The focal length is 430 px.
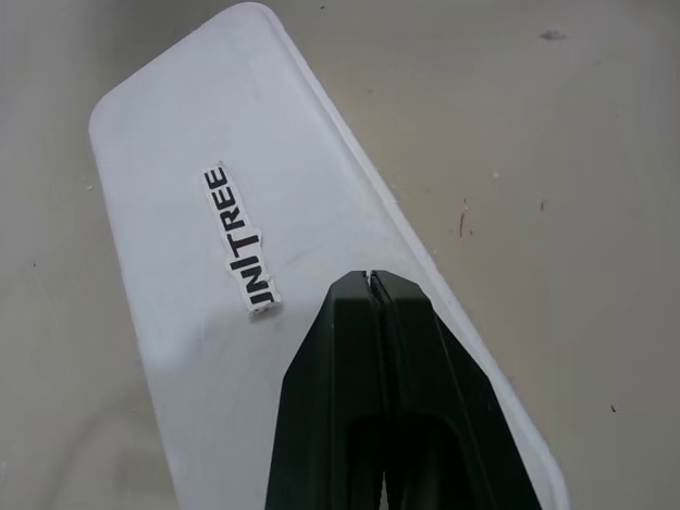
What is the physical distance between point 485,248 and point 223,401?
79 millimetres

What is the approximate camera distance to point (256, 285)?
0.115m

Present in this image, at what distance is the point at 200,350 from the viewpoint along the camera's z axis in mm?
118

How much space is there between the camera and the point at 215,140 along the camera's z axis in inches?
5.30

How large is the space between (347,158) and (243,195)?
0.032 meters

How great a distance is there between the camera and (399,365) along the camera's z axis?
0.063 m

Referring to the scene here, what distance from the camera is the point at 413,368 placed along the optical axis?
0.063m

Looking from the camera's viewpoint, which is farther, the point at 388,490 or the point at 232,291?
the point at 232,291

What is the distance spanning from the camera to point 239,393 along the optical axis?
0.110 meters

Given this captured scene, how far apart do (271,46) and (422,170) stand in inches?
2.65

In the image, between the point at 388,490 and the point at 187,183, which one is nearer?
the point at 388,490

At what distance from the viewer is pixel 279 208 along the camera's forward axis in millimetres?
119

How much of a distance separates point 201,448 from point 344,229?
0.069 meters

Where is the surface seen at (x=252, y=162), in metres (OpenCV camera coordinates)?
(-0.026, -0.027, 0.127)

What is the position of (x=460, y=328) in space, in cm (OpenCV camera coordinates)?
(2.8, 1.7, 9.9)

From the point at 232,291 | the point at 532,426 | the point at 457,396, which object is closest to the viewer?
the point at 457,396

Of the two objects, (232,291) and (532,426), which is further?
(232,291)

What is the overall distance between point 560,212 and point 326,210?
0.062 meters

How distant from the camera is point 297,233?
115 millimetres

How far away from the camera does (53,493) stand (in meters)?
0.157

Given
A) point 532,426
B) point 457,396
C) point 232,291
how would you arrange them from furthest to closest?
1. point 232,291
2. point 532,426
3. point 457,396

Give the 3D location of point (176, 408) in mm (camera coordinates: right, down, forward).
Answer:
(-46, 43, 120)
